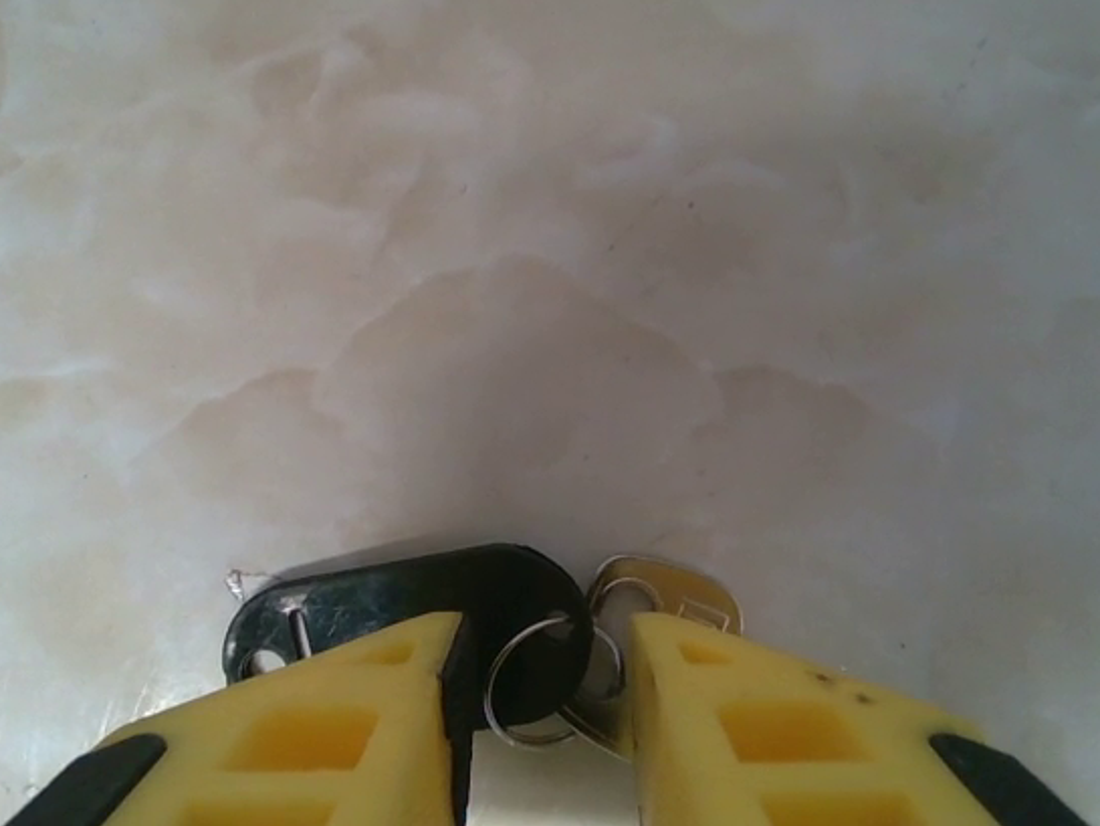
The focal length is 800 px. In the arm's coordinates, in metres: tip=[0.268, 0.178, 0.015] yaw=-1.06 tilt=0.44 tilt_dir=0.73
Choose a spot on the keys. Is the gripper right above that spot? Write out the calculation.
Keys: pixel (404, 592)
Spot straight below the gripper: (551, 638)
Offset right in the image ≈ -0.019 m
Offset up in the image ≈ 0.006 m
Image right, in the arm's axes = (cos(yaw), sin(yaw)) = (cos(-1.06), sin(-1.06)) = (0.489, -0.872)
Image up, in the arm's axes = (-sin(yaw), cos(yaw)) = (0.872, 0.489)
Move = offset right * image right + offset up * image up = -0.019 * (0.489, -0.872) + 0.006 * (0.872, 0.489) = (-0.004, 0.020) m
Goal = tip + move = (0.268, 0.178) + (-0.004, 0.020) = (0.264, 0.198) m
Distance to move = sqrt((-0.004)^2 + 0.020^2) = 0.02040 m
Lined up (within 0.02 m)? 0.02040 >= 0.02, so no
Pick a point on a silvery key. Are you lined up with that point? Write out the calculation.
Silvery key: pixel (679, 588)
Spot straight below the gripper: (551, 638)
Offset right in the image ≈ 0.016 m
Offset up in the image ≈ 0.006 m
Image right, in the arm's axes = (cos(yaw), sin(yaw)) = (cos(-1.06), sin(-1.06)) = (0.489, -0.872)
Image up, in the arm's axes = (-sin(yaw), cos(yaw)) = (0.872, 0.489)
Move = offset right * image right + offset up * image up = 0.016 * (0.489, -0.872) + 0.006 * (0.872, 0.489) = (0.013, -0.011) m
Goal = tip + move = (0.268, 0.178) + (0.013, -0.011) = (0.281, 0.167) m
Distance to move = sqrt(0.013^2 + (-0.011)^2) = 0.017 m
Lined up (within 0.02 m)? 0.017 < 0.02, so yes
